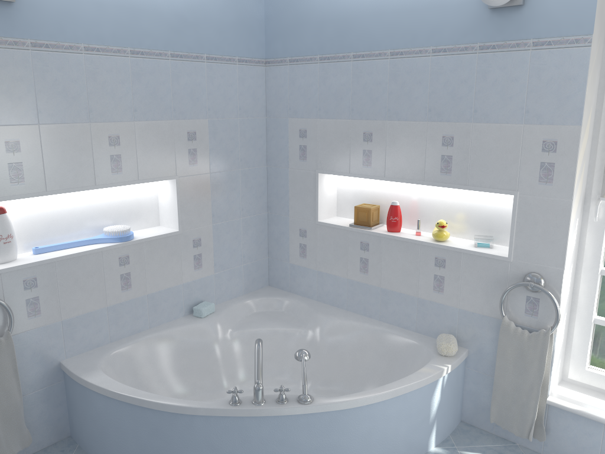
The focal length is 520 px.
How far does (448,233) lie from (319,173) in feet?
3.02

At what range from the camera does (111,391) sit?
2.47 metres

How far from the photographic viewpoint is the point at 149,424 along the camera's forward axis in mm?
2429

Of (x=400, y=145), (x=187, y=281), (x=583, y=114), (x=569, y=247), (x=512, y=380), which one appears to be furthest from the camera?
(x=187, y=281)

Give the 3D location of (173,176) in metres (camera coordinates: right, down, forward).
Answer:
(-0.76, -0.30, 3.10)

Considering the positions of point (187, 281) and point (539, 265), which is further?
point (187, 281)

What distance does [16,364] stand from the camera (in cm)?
251

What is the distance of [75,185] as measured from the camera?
266 cm

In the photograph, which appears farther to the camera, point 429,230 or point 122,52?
point 429,230

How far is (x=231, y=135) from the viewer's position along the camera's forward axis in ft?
11.1

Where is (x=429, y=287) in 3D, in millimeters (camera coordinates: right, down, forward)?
(723, 340, 2975)

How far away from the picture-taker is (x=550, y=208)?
97.1 inches

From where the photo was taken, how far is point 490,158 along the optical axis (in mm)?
2617

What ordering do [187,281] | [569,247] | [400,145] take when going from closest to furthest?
[569,247], [400,145], [187,281]

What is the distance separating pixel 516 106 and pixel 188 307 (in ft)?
7.28

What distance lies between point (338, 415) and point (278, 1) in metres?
2.51

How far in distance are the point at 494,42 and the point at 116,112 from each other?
194cm

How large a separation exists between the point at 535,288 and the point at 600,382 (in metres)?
0.61

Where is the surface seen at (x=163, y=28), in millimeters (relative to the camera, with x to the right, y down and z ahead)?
(-768, -1099, 2905)

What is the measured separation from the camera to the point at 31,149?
8.12ft

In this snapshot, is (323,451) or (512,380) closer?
(323,451)

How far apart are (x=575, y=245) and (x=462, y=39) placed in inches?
45.4

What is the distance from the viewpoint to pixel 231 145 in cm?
340
